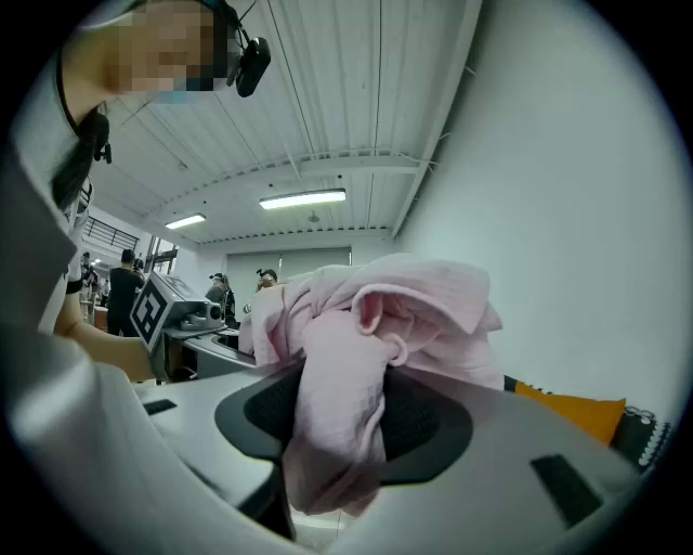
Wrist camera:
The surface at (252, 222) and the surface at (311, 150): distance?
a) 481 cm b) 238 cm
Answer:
b
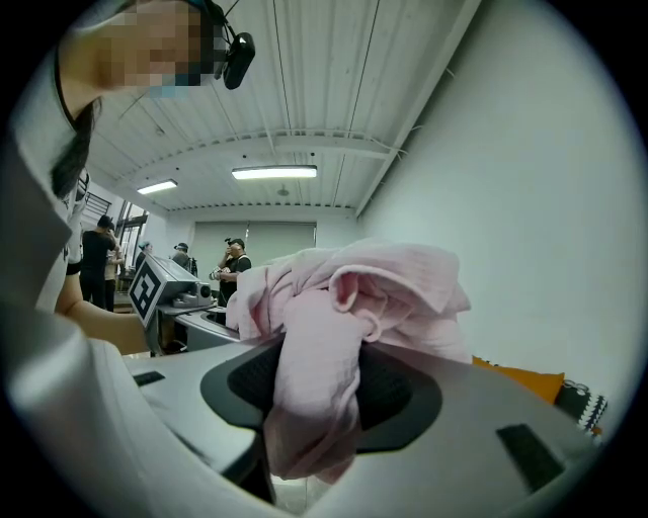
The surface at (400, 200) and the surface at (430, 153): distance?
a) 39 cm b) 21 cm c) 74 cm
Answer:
c
